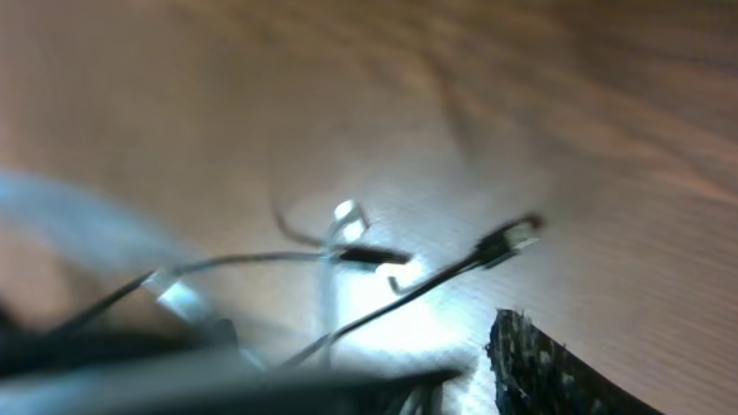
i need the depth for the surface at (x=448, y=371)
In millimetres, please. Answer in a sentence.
The surface at (x=448, y=371) is at a depth of 257 millimeters.
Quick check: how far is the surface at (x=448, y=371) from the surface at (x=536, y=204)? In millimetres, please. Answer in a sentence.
Between the surface at (x=448, y=371) and the surface at (x=536, y=204), the distance is 116 millimeters.
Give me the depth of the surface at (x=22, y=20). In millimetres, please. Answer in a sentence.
The depth at the surface at (x=22, y=20) is 380 millimeters.
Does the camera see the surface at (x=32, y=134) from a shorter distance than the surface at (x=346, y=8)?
no
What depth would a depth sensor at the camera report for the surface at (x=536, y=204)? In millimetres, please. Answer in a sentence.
The estimated depth of the surface at (x=536, y=204) from the camera is 223 millimeters.
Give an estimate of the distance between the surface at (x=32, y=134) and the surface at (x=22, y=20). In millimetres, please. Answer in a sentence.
The distance separating the surface at (x=32, y=134) and the surface at (x=22, y=20) is roughly 107 millimeters.
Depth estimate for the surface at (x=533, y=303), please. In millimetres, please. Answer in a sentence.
The depth of the surface at (x=533, y=303) is 231 millimeters.
